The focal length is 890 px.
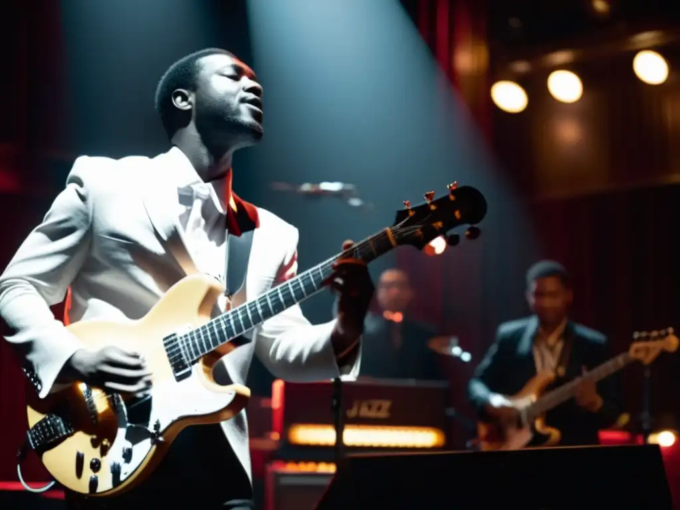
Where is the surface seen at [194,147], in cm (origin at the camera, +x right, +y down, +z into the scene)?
(-43, -32, 266)

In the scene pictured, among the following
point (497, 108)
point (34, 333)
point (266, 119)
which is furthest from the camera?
point (497, 108)

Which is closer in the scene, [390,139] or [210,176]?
[210,176]

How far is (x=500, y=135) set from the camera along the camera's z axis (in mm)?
7840

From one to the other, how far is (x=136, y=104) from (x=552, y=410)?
3.30 metres

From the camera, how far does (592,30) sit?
7.56m

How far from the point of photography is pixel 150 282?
2.50 metres

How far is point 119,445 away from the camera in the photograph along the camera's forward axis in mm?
2365

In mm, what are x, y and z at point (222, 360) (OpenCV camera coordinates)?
(-336, 302, 2541)

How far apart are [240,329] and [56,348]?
1.62 feet

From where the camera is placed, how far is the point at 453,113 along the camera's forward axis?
7.29 m

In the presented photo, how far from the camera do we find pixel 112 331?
8.06 feet

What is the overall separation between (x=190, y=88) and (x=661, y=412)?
18.1 feet

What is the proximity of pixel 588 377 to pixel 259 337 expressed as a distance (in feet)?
10.1

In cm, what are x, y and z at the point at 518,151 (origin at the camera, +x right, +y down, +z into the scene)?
(158, -92, 788)

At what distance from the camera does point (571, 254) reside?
7.61m

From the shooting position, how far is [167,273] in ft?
8.25

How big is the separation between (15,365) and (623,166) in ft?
16.1

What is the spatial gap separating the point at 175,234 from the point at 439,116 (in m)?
5.01

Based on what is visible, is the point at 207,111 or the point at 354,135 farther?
the point at 354,135

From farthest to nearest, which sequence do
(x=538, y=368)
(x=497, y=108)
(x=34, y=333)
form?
1. (x=497, y=108)
2. (x=538, y=368)
3. (x=34, y=333)

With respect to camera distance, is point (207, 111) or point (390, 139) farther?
point (390, 139)

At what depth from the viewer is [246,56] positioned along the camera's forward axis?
6.09 metres
